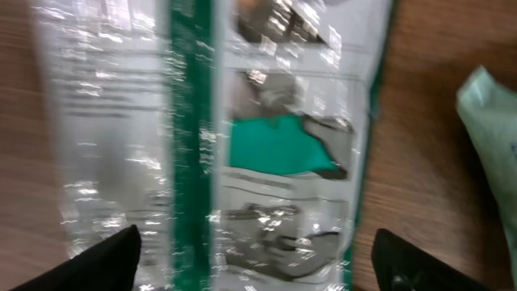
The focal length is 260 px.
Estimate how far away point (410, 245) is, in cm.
7.7
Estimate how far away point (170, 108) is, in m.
0.117
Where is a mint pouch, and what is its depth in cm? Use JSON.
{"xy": [493, 121], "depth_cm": 8.1}
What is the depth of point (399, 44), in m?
0.102
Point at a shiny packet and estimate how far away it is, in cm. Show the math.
Pixel: (266, 145)
Edge pixels: (55, 145), (366, 145)
Size in pixels = 366 - 55 = 311 px
Actual size: about 14.7 cm
Distance = focal length * actual size / size in pixels = 260 * 14.7 / 311 = 12.3 cm
